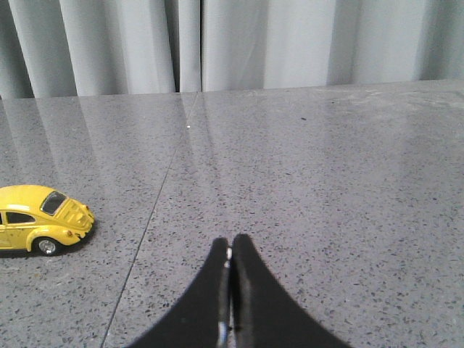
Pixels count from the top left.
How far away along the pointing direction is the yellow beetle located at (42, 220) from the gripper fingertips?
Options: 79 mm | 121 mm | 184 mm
121 mm
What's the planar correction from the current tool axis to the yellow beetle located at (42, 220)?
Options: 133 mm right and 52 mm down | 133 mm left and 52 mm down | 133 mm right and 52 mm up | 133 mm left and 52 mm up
133 mm left and 52 mm down
